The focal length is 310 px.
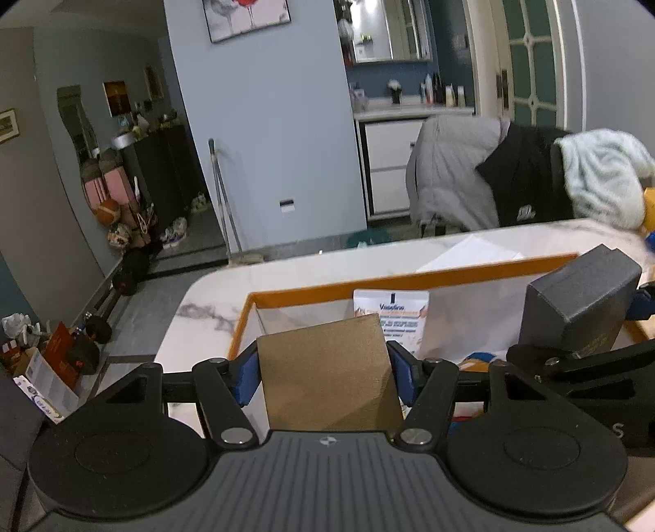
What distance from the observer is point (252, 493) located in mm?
45

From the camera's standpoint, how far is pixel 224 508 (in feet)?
0.13

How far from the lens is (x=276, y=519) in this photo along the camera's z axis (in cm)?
3.9

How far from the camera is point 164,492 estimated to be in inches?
1.58

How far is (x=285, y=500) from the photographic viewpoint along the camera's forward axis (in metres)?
0.04

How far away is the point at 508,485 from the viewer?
4.1cm

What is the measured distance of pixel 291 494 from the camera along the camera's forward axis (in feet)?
0.15

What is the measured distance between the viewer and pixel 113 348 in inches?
50.94
